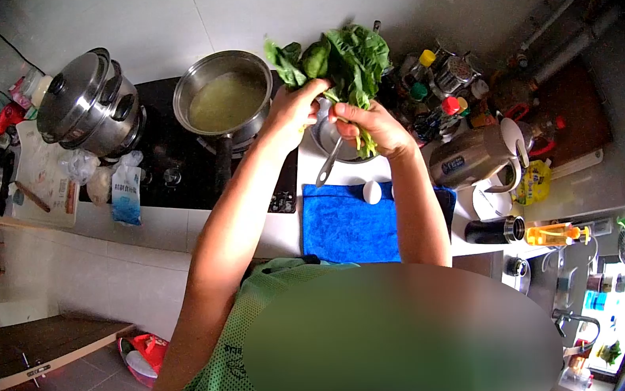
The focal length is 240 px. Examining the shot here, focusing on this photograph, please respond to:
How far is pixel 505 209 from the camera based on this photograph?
62.9 cm

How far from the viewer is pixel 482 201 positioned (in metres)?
0.625

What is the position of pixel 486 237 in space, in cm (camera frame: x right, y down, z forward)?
(54.6, 12.9, 61.5)

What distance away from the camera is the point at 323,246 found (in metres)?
0.566

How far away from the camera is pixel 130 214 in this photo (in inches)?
19.99

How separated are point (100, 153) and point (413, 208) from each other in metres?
0.786

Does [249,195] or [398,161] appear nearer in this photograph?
[249,195]

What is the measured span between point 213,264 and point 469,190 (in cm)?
67.0

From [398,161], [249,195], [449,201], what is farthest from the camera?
[449,201]

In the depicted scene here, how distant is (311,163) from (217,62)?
1.173 feet

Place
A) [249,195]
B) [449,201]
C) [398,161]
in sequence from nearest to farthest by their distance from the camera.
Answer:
[249,195] → [398,161] → [449,201]

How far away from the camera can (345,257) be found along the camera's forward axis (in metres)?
0.567

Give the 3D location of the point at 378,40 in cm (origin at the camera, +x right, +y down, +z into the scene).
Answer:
(8.9, -20.0, 26.2)

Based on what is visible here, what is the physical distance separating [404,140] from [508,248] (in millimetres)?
686

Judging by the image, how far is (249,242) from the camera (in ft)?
1.013

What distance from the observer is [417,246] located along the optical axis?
33.0 centimetres

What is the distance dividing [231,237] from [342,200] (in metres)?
0.350

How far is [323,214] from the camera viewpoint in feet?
1.892

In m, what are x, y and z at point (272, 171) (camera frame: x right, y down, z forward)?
(-0.051, -0.031, 0.311)

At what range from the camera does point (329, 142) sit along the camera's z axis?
2.003 feet

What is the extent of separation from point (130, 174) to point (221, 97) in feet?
1.014
